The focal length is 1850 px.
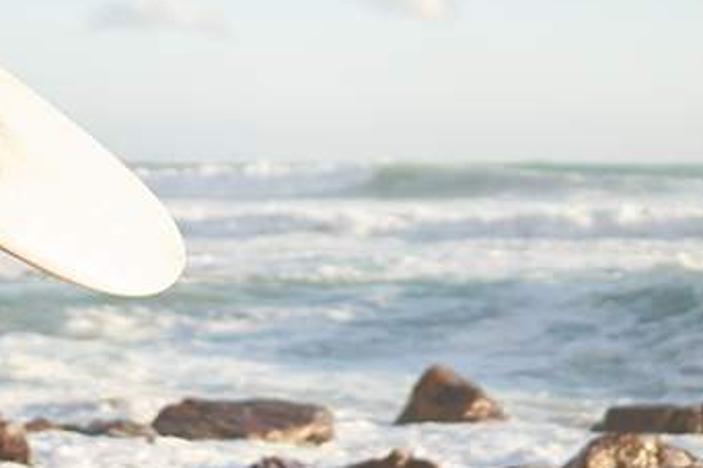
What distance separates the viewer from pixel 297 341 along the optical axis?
836 inches

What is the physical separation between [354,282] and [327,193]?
1674cm

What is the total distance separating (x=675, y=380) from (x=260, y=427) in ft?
22.3

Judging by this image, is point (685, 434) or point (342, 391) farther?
point (342, 391)

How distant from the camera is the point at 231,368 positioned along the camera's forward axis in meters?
19.0

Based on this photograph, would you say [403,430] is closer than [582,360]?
Yes

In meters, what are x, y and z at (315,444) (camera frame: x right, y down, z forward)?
(-0.26, 1.50, 13.25)

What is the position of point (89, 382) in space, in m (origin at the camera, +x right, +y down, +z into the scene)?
(-2.34, 1.34, 16.49)

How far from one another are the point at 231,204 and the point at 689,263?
1522cm

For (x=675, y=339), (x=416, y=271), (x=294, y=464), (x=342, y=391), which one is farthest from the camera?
(x=416, y=271)

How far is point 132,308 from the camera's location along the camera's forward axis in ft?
74.3

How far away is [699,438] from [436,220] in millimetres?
20355

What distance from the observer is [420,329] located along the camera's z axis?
2211cm

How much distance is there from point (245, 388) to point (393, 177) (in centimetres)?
2530

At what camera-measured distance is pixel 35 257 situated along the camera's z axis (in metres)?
4.83

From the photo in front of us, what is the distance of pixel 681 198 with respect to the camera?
38.1m

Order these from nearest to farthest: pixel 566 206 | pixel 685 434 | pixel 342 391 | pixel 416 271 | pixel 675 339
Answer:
pixel 685 434
pixel 342 391
pixel 675 339
pixel 416 271
pixel 566 206

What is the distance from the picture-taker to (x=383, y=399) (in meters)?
16.6

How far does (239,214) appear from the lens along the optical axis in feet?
116

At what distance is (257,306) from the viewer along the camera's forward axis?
947 inches

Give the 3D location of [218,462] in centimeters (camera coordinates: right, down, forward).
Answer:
(-86, 148, 1200)

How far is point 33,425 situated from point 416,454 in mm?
2704

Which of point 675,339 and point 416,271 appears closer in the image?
point 675,339
